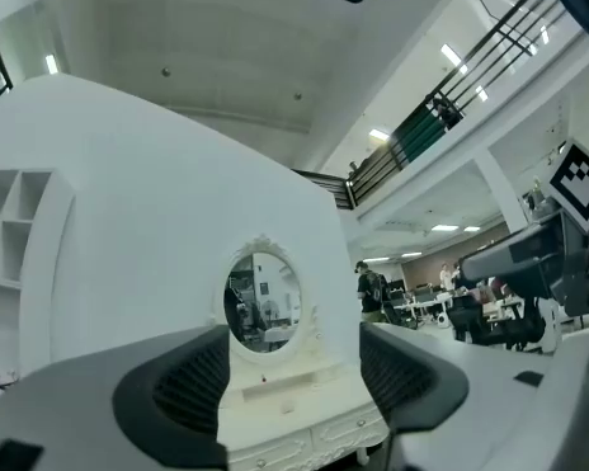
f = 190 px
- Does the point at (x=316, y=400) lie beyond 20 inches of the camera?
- yes
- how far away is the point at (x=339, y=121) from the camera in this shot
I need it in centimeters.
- Close to 367.7 centimeters.
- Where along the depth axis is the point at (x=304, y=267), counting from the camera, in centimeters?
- Roughly 126.9 centimeters from the viewpoint.
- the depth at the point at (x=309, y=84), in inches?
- Approximately 120.3 inches.
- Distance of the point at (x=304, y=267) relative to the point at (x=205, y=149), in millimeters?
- Best guess: 1178 millimeters.
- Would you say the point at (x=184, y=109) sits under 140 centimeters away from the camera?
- no
